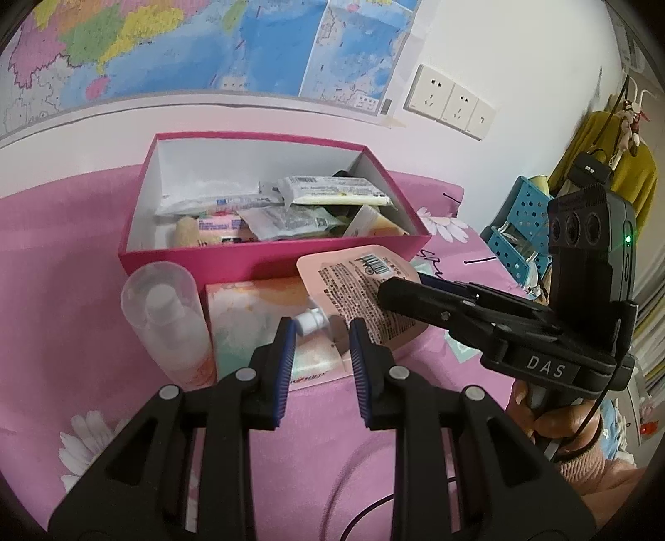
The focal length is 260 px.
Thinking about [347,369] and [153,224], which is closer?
[347,369]

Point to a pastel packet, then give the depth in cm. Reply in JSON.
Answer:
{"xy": [249, 321], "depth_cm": 17.3}

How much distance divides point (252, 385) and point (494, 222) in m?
0.963

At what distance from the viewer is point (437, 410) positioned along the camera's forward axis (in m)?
0.058

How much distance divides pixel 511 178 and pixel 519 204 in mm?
109

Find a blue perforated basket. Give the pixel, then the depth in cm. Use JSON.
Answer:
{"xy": [515, 233], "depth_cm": 69.9}

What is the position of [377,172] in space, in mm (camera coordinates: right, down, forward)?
(73, -118, 320)

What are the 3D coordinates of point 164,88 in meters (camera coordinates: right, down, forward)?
(-0.190, -0.209, 0.211)

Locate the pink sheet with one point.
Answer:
(62, 271)

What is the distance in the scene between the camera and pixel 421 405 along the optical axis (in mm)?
62

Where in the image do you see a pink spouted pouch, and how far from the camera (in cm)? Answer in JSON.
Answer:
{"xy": [358, 291], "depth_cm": 14.2}

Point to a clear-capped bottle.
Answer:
(166,321)

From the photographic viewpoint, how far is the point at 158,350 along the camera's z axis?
11.4cm

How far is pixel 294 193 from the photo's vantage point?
0.256 metres

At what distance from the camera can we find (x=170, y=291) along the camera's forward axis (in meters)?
0.112

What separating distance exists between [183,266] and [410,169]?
0.443 m

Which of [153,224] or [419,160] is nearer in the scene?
[153,224]

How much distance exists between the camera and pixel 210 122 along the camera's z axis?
0.275 metres

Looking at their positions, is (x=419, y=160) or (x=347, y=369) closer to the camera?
(x=347, y=369)

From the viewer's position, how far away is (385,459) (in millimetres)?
171

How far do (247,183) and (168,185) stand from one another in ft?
0.363

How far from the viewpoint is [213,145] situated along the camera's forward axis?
0.264 meters

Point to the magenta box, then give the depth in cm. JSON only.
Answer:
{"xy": [266, 250], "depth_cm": 18.4}
